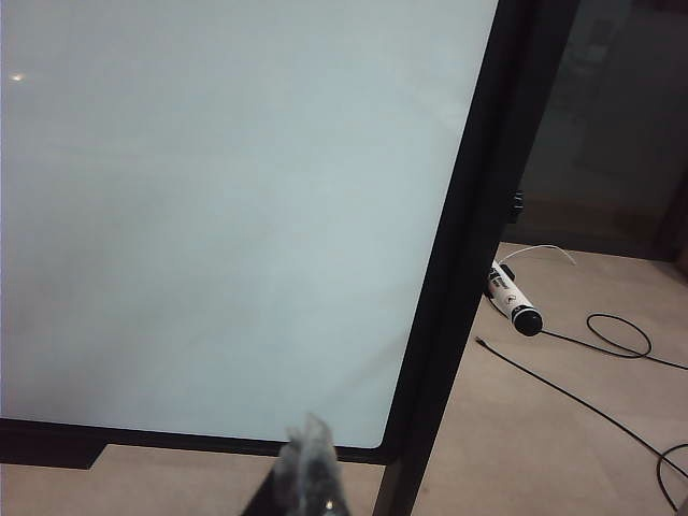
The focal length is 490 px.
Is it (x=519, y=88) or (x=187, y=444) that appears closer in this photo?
(x=519, y=88)

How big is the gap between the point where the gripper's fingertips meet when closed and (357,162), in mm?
211

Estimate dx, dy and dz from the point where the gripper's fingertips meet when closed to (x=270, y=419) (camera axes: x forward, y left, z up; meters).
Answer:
(0.278, 0.052, -0.087)

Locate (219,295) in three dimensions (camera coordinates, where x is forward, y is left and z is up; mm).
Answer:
(321, 85, -25)

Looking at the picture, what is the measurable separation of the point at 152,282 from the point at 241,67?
14.6cm

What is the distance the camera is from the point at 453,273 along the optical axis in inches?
12.36

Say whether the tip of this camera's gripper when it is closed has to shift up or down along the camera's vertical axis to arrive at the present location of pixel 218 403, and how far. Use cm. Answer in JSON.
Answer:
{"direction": "down", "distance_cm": 7.2}

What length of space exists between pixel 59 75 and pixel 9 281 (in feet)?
0.447

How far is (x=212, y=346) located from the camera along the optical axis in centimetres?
33.9

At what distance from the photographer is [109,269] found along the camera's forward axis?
307 mm

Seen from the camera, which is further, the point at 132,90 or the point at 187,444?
the point at 187,444

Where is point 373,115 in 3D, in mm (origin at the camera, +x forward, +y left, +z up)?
(273, -13, 79)

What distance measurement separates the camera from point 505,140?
0.885ft

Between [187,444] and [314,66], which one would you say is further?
[187,444]

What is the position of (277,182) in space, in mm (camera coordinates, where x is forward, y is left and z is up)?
(288, 43, 44)

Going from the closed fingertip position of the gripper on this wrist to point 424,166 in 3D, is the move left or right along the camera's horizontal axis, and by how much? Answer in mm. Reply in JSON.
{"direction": "right", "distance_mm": 53}

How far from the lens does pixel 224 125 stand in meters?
0.270

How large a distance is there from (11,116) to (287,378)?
9.18 inches

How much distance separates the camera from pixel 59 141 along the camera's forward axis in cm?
26.9

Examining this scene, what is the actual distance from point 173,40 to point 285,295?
0.161 meters

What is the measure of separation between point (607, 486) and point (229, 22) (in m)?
1.420

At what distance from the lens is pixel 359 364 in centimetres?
35.5

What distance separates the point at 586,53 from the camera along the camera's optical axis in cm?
214.9

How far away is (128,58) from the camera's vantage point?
25.2 cm

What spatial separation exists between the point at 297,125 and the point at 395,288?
0.408ft
